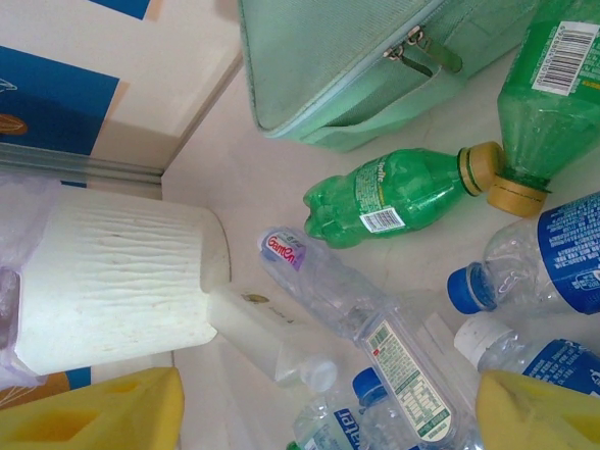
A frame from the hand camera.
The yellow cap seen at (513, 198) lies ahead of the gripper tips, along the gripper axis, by 140 mm.
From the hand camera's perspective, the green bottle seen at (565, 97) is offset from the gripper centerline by 50 mm up.
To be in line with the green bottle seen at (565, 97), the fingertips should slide 111 mm to the right.
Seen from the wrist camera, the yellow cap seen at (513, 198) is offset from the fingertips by 102 mm to the right.
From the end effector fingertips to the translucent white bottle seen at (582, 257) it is 147 mm.
